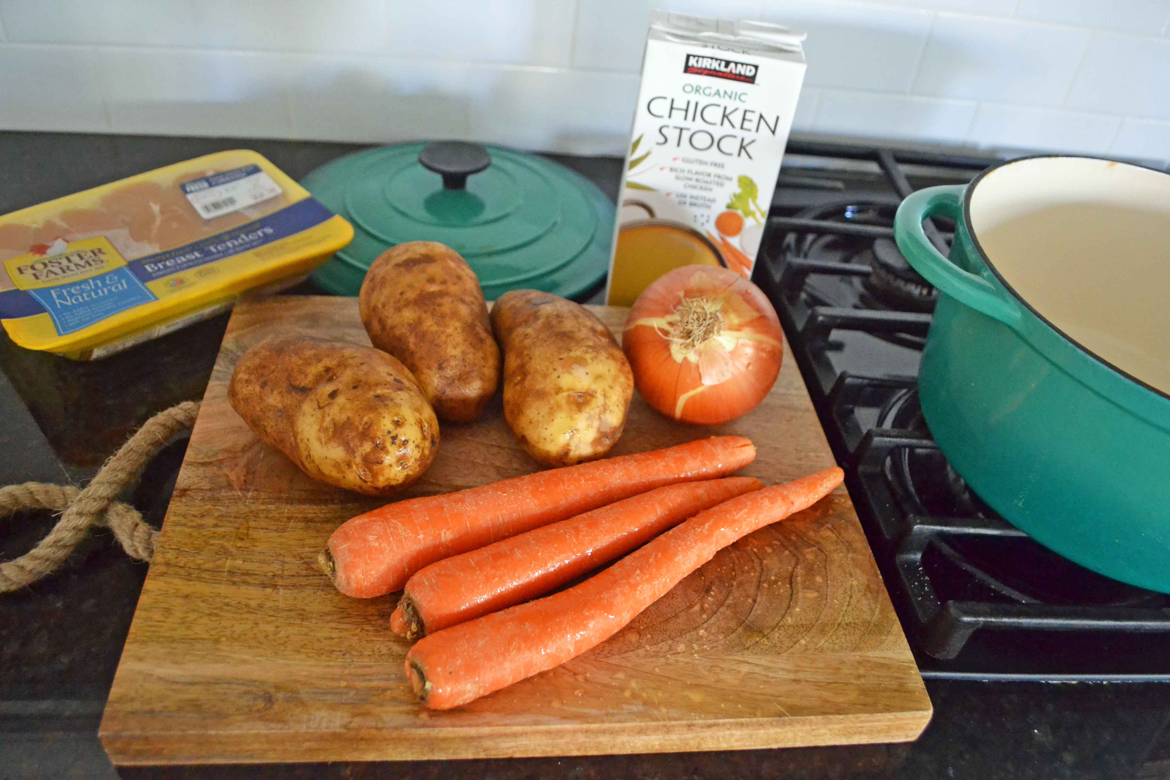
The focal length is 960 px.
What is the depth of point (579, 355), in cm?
51.9
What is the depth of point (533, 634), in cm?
43.1
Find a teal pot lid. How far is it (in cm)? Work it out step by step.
Position in the image: (468, 214)
Opposite edges: (304, 186), (611, 233)
Size in pixels = sqrt((611 - 304)**2 + (233 - 186)**2) = 311 px
True size ~ 22.1 cm
Distance = focal length * true size / size in pixels = 960 * 22.1 / 311 = 68.2 cm
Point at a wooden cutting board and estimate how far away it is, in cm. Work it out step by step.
Position in the image: (621, 695)
Opposite edges: (142, 595), (902, 636)
Size in pixels = sqrt((902 - 142)**2 + (636 - 595)**2) = 761 px
True size ~ 35.1 cm
Distance = focal length * true size / size in pixels = 960 * 35.1 / 761 = 44.3 cm
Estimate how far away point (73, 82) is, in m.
0.715
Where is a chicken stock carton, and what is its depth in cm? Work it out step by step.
Position in the image: (702, 147)
Opposite edges: (630, 304), (747, 21)
Size in pixels = sqrt((747 - 630)**2 + (304 - 21)**2) = 306 px
True size ~ 18.6 cm
Distance = focal length * true size / size in pixels = 960 * 18.6 / 306 = 58.4 cm
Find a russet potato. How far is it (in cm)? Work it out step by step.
Position in the image: (336, 412)
Opposite edges: (235, 365), (432, 456)
Size in pixels = sqrt((432 - 235)**2 + (456 - 365)**2) = 217 px
True size ~ 11.0 cm
Distance = focal length * true size / size in pixels = 960 * 11.0 / 217 = 48.7 cm
